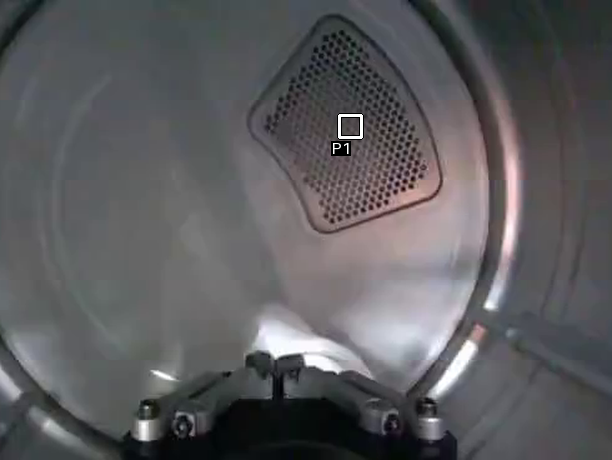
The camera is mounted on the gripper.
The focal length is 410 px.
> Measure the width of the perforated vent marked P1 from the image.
roughly 155 millimetres
